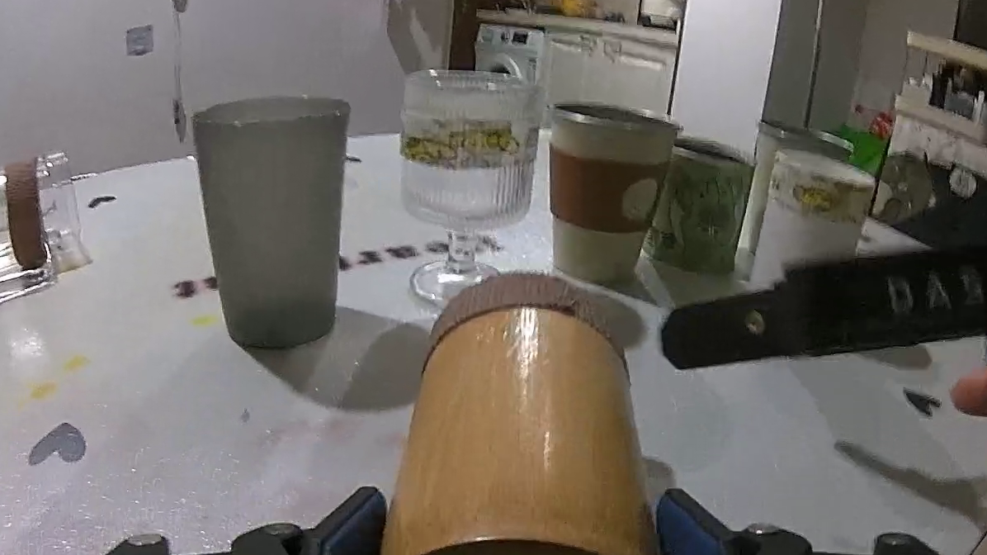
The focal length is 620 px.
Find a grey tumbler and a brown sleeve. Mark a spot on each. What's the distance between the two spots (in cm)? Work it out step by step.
Grey tumbler: at (272, 221), depth ≈ 25.4 cm
Brown sleeve: at (606, 192), depth ≈ 35.1 cm
Difference in the image plane ≈ 16.5 cm
Depth difference = 35.1 − 25.4 = 9.7 cm
Total distance = √(difference in the image plane² + depth difference²) = √(16.5² + 9.7²) = 19.1 cm
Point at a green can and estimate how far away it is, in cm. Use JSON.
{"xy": [706, 209], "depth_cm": 40.3}
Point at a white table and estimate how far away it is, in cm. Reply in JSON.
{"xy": [70, 415], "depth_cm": 22.2}
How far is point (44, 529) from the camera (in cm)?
16.8
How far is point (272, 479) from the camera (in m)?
0.21
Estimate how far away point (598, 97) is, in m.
2.45
